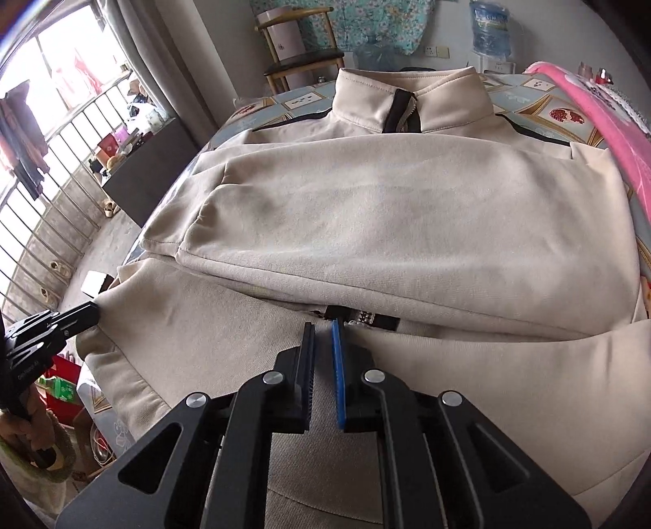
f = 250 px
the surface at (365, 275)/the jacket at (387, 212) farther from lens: the jacket at (387, 212)
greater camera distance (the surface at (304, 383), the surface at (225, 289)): the surface at (225, 289)
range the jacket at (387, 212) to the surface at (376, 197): 1.8 centimeters
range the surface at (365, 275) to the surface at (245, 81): 171.6 centimeters
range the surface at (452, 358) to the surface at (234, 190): 20.9 centimeters
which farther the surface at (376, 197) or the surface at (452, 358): the surface at (376, 197)
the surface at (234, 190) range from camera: 20.8 centimeters
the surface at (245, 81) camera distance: 123.0 centimeters
